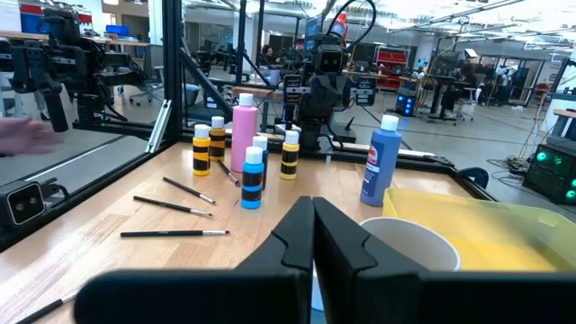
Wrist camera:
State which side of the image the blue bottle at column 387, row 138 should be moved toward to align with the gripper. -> left
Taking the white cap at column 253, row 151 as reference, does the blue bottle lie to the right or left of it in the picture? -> right
